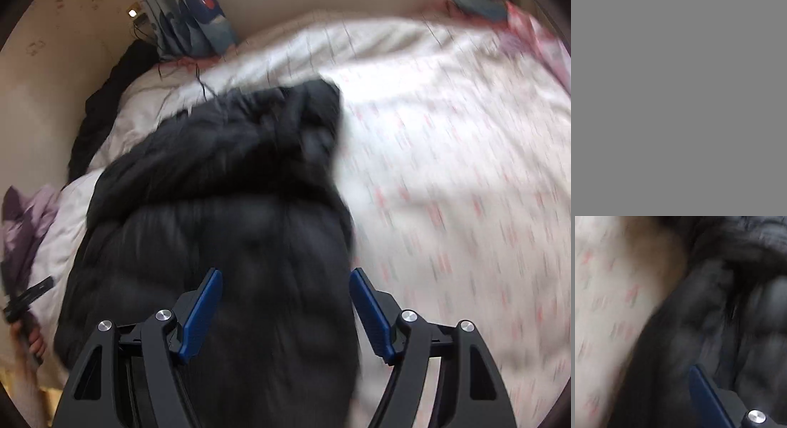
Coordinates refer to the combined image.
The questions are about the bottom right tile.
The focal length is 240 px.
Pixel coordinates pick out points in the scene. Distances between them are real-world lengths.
A straight line from the point at (774, 308) to the point at (581, 301) would be 7.2 inches long.
A straight line from the point at (730, 275) to the point at (766, 408) would be 5.1 inches long.
The range from the camera to the point at (730, 275) is 9.5 inches.
The point at (585, 413) has a depth from the camera of 6.1 inches.
Comparing the point at (684, 344) and the point at (598, 224), the more distant object is the point at (598, 224).
Of the point at (774, 308) and the point at (766, 408), the one nearer the lens is the point at (766, 408).
The point at (581, 301) lies at roughly 7.8 inches from the camera.
